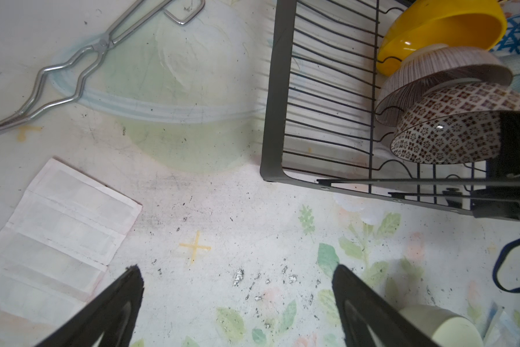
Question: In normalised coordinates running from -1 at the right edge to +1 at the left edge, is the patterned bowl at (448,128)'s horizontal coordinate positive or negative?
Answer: negative

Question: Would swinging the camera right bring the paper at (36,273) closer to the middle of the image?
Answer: no

